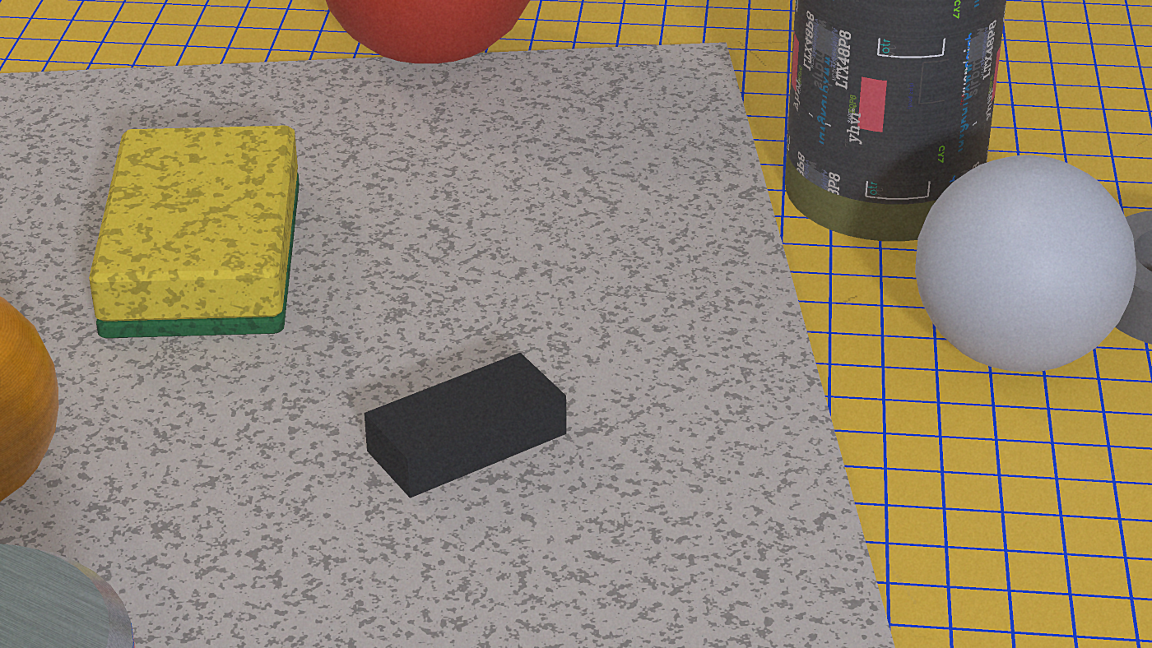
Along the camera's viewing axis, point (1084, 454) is 0.672m out.
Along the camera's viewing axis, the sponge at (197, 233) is 0.722m out.
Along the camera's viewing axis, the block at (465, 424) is 0.658m out.
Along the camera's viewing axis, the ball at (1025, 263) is 0.662m out.
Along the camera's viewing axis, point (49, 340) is 0.717m out.
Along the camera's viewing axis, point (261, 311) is 0.713m out.
